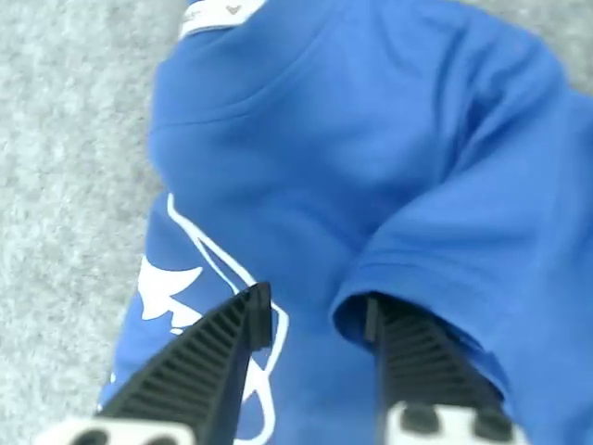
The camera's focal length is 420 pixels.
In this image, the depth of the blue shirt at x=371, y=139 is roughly 0.134 m.
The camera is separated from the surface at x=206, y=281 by 0.161 m.
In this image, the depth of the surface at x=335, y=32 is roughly 0.132 m.
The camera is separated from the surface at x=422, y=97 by 0.133 m.
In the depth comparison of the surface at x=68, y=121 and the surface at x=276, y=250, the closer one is the surface at x=276, y=250.
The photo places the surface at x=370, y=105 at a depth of 0.133 m.
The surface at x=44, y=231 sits 0.189 m from the camera.
